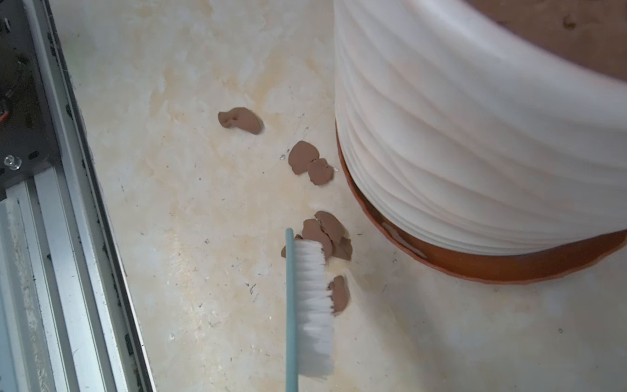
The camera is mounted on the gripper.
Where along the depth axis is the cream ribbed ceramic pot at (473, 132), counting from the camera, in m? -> 0.092
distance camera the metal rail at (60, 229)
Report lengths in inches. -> 10.0
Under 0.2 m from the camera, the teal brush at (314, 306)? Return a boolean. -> true
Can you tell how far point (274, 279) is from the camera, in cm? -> 23.2
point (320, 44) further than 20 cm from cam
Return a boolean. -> true
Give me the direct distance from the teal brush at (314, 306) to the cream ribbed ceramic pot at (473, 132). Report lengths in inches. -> 2.7
